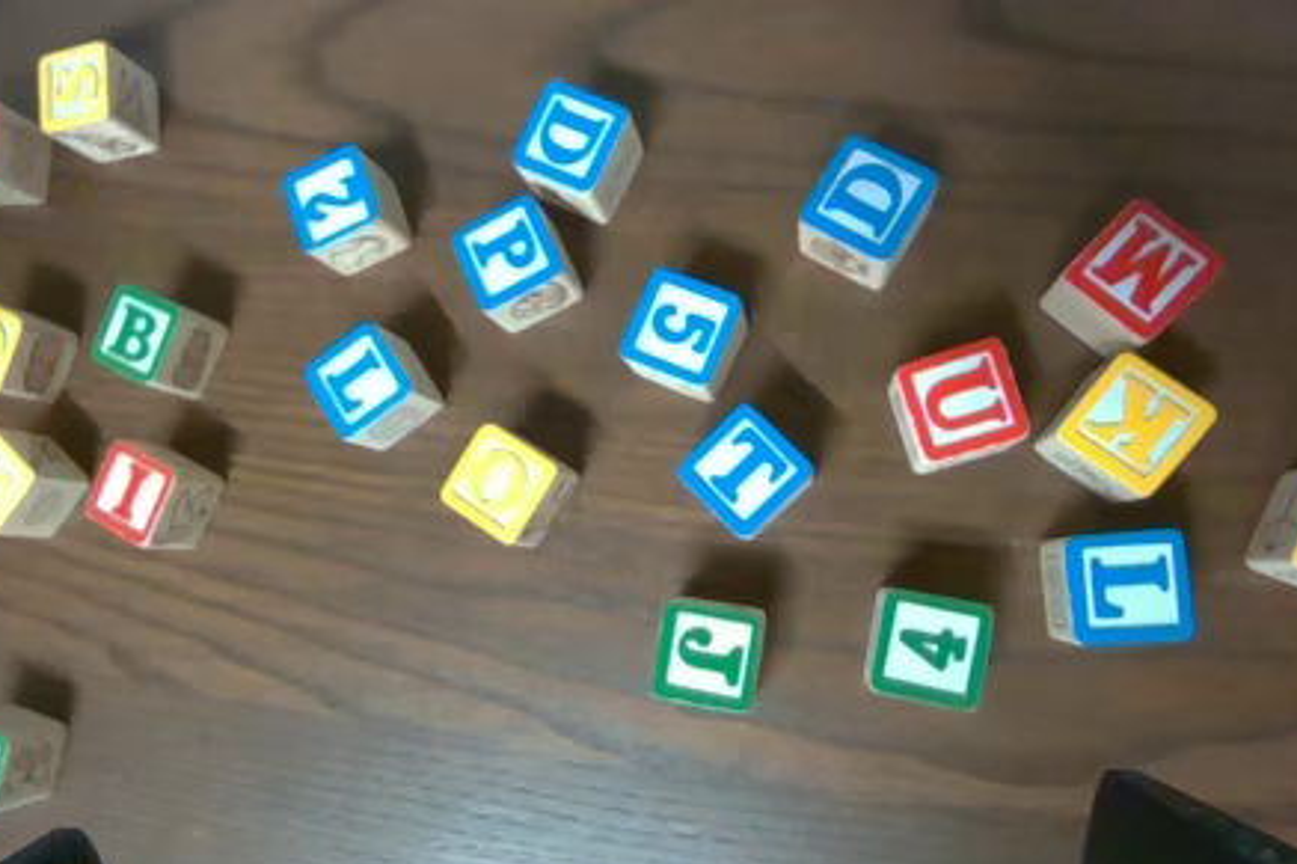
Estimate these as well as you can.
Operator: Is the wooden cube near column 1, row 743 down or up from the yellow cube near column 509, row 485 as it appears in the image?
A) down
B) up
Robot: A
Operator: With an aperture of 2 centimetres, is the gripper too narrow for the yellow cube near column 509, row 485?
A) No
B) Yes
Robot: B
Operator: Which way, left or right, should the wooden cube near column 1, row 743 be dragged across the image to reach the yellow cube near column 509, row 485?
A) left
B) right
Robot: B
